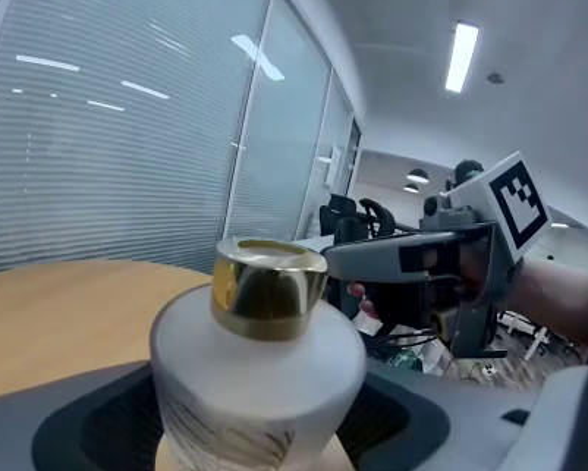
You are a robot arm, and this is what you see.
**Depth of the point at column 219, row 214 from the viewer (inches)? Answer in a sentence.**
From the viewpoint of this photo, the point at column 219, row 214 is 45.8in away.

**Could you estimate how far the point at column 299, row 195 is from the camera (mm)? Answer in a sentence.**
The camera is separated from the point at column 299, row 195 by 2080mm.

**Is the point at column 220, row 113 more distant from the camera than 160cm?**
no

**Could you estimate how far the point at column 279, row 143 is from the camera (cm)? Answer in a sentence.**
The z-distance from the camera to the point at column 279, row 143 is 151.3cm.

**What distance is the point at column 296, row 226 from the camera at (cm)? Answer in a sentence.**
Measured from the camera, the point at column 296, row 226 is 223.2cm away.

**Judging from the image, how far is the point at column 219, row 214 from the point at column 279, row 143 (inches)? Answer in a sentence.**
The estimated distance from the point at column 279, row 143 to the point at column 219, row 214 is 28.0in.

